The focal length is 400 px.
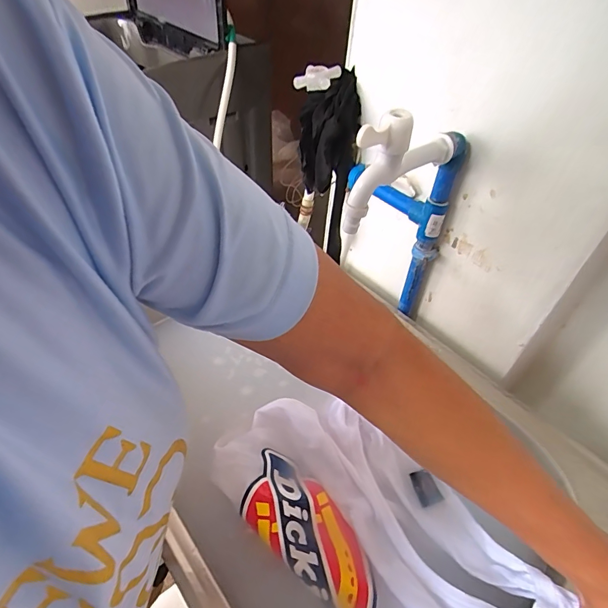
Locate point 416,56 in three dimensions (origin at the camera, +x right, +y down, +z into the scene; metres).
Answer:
(0.238, -0.520, 0.862)

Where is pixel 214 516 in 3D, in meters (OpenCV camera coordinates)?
(-0.094, 0.225, 0.407)

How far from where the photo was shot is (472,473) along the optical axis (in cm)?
26.1

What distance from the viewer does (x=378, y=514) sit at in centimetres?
41.5

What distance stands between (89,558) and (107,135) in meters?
0.167

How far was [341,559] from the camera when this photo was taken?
387 millimetres

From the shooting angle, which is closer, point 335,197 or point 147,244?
point 147,244

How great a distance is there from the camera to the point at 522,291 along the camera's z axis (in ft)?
1.444

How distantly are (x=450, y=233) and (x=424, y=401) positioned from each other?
0.291 meters

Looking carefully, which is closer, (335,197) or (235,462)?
(235,462)

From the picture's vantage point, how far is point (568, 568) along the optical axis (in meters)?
0.250

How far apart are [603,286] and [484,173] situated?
0.625 ft

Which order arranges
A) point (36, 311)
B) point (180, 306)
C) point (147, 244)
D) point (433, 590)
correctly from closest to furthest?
1. point (36, 311)
2. point (147, 244)
3. point (180, 306)
4. point (433, 590)

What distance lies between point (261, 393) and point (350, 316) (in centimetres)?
30.8

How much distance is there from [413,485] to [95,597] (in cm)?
36.3

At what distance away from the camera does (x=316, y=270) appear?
8.76 inches

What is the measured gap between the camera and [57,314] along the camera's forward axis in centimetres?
14.8

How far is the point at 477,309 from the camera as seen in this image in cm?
50.4

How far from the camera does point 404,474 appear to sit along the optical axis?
0.455 metres

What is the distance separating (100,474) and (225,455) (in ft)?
0.943

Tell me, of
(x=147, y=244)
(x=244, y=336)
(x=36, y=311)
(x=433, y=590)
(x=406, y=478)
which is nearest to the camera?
(x=36, y=311)

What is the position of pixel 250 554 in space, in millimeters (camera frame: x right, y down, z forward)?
(-54, 252, 386)
